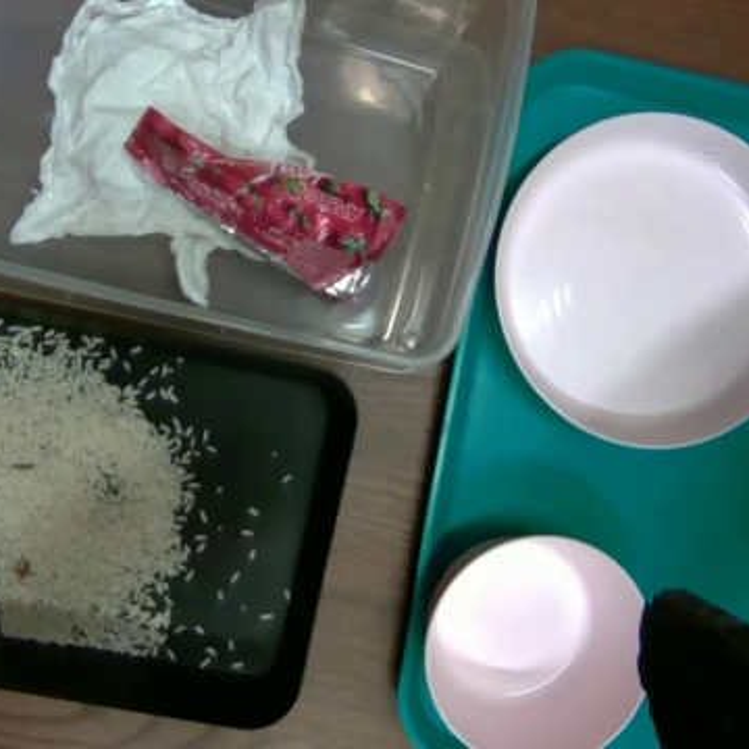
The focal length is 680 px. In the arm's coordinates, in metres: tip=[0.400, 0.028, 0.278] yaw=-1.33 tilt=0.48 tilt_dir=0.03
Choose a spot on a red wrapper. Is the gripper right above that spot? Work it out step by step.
Red wrapper: at (317, 221)
Going straight down, the gripper lands at: (266, 443)
Error right in the picture ~ 0.023 m
Error up in the picture ~ 0.115 m
Picture right, in the arm's axes = (cos(yaw), sin(yaw)) = (cos(-1.33), sin(-1.33)) = (0.238, -0.971)
Picture up, in the arm's axes = (-sin(yaw), cos(yaw)) = (0.971, 0.238)
Move = error right * picture right + error up * picture up = 0.023 * (0.238, -0.971) + 0.115 * (0.971, 0.238) = (0.117, 0.005) m
Goal = tip + move = (0.400, 0.028) + (0.117, 0.005) = (0.517, 0.033) m
Length of the move = sqrt(0.117**2 + 0.005**2) = 0.117 m
Lined up (within 0.02 m)? 0.117 >= 0.02, so no
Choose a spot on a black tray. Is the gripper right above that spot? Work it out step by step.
Black tray: at (275, 408)
Going straight down, the gripper lands at: (266, 443)
Error right in the picture ~ 0.005 m
Error up in the picture ~ 0.019 m
Picture right, in the arm's axes = (cos(yaw), sin(yaw)) = (cos(-1.33), sin(-1.33)) = (0.238, -0.971)
Picture up, in the arm's axes = (-sin(yaw), cos(yaw)) = (0.971, 0.238)
Move = error right * picture right + error up * picture up = 0.005 * (0.238, -0.971) + 0.019 * (0.971, 0.238) = (0.020, 0.000) m
Goal = tip + move = (0.400, 0.028) + (0.020, 0.000) = (0.420, 0.028) m
Length of the move = sqrt(0.020**2 + 0.000**2) = 0.02000 m
Lined up (within 0.02 m)? 0.02000 >= 0.02, so no
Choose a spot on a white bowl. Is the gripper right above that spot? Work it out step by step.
White bowl: at (656, 263)
Going straight down, the gripper lands at: (266, 443)
Error right in the picture ~ 0.224 m
Error up in the picture ~ 0.106 m
Picture right, in the arm's axes = (cos(yaw), sin(yaw)) = (cos(-1.33), sin(-1.33)) = (0.238, -0.971)
Picture up, in the arm's axes = (-sin(yaw), cos(yaw)) = (0.971, 0.238)
Move = error right * picture right + error up * picture up = 0.224 * (0.238, -0.971) + 0.106 * (0.971, 0.238) = (0.156, -0.192) m
Goal = tip + move = (0.400, 0.028) + (0.156, -0.192) = (0.556, -0.164) m
Length of the move = sqrt(0.156**2 + (-0.192)**2) = 0.247 m
Lined up (within 0.02 m)? 0.247 >= 0.02, so no
